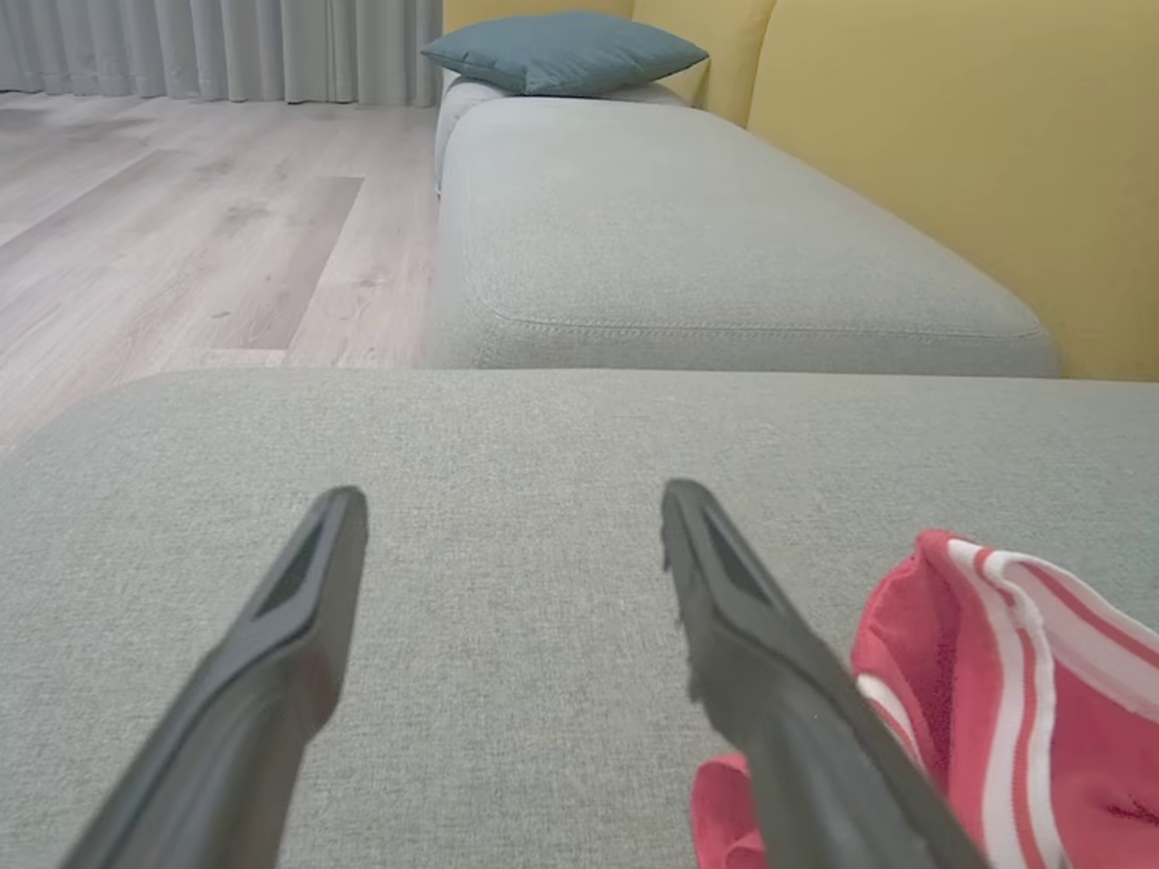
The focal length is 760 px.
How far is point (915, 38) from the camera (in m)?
0.977
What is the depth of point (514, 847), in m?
0.208
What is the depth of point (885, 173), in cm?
102.4
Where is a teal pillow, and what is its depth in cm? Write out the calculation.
Location: (564, 50)
Edge pixels: (421, 54), (708, 54)
Apparent size = 708 - 421 = 287 px
Actual size ≈ 65.4 cm
Depth = focal length * actual size / apparent size = 760 * 65.4 / 287 = 173.2 cm
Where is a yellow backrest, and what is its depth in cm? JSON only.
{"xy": [1148, 128], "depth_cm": 63.0}
